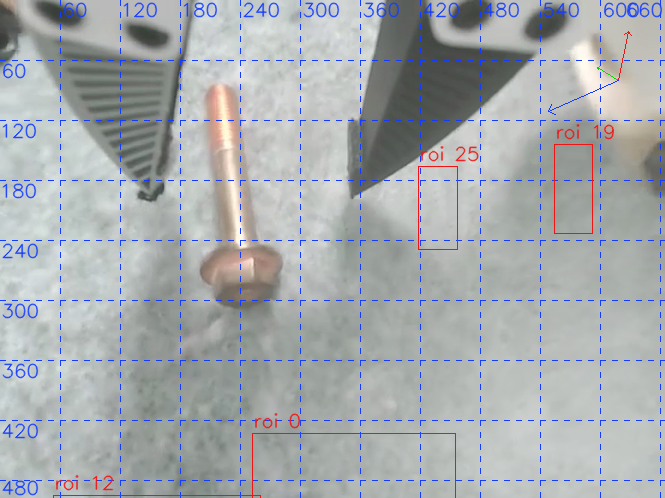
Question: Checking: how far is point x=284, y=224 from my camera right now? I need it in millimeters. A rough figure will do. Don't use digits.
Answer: One hundred thirty-one millimetres

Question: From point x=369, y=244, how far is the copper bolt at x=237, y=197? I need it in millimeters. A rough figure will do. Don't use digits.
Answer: Thirty-eight millimetres

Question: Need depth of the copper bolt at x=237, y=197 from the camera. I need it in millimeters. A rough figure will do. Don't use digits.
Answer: One hundred twenty-seven millimetres

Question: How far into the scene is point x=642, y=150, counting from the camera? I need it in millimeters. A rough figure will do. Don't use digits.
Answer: One hundred seventeen millimetres

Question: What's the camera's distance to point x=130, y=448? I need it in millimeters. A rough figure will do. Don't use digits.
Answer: One hundred seventeen millimetres

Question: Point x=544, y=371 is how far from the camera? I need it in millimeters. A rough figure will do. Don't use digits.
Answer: One hundred two millimetres

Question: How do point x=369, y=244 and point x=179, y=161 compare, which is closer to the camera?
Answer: Point x=369, y=244

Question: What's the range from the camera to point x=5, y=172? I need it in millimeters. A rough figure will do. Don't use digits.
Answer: One hundred sixty-six millimetres

